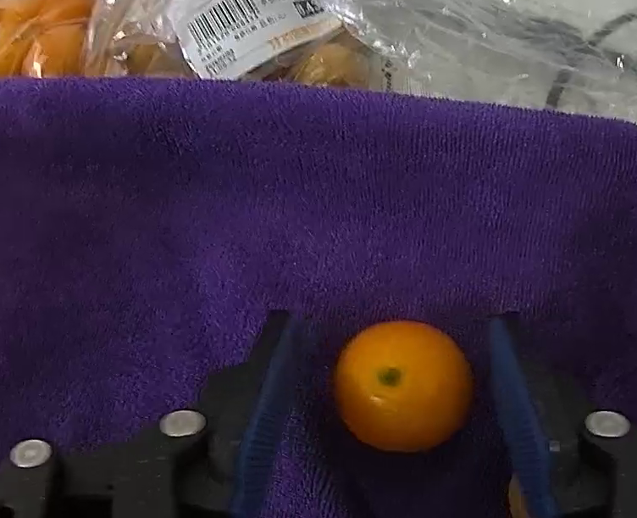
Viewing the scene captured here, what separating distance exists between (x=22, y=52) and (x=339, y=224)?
163 millimetres

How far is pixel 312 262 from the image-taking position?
0.482 feet

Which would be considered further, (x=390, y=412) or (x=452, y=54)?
(x=452, y=54)

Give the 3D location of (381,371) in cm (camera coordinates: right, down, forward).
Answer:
(1.2, 2.2, 10.1)

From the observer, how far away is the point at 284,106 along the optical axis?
137 mm

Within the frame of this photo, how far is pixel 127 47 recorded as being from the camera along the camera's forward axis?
0.540 ft

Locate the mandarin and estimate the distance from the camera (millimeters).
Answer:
(401, 384), 99 millimeters

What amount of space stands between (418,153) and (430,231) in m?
0.022

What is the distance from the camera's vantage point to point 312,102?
135 millimetres

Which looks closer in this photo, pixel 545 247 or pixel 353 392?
pixel 353 392

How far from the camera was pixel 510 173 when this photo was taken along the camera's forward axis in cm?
12.6

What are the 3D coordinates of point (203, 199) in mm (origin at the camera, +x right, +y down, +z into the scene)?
(-36, -18, 159)

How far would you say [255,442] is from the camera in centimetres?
8.0

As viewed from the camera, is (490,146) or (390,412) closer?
(390,412)

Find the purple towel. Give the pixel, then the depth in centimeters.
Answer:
(213, 192), 15.7 centimeters

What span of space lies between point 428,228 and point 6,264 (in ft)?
0.480

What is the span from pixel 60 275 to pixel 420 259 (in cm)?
11.6

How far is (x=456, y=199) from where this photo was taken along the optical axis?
0.441ft

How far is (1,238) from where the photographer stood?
6.71 inches
